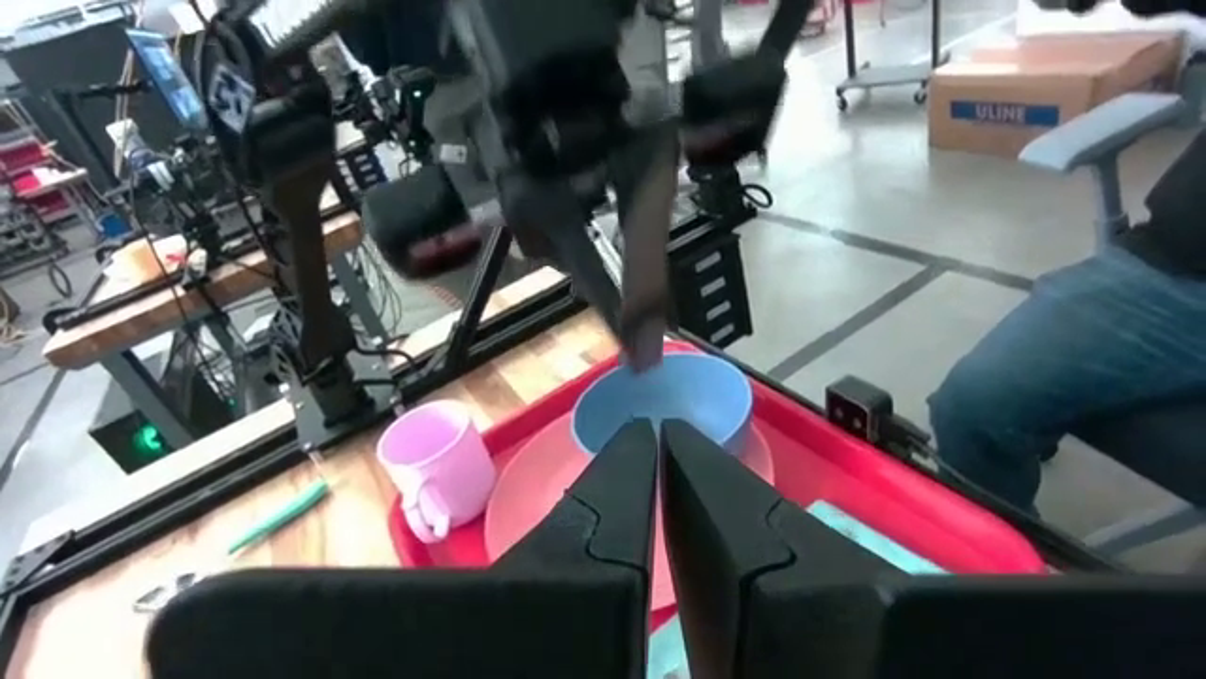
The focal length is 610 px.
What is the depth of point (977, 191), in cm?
248.4
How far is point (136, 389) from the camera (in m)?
1.57
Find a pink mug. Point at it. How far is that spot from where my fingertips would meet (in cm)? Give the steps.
Where the fingertips would meet: pixel (663, 451), depth ≈ 11.0 cm
Pink mug: pixel (438, 463), depth ≈ 51.1 cm
Ahead = object depth − fingertip depth = 51.1 − 11.0 = 40.1 cm
Right of the fingertips ≈ -15.2 cm
Down from the fingertips ≈ 8.0 cm
Straight-line distance = √(ahead² + right² + down²) = √(40.1² + (-15.2)² + 8.0²) = 43.6 cm
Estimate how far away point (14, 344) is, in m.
4.43
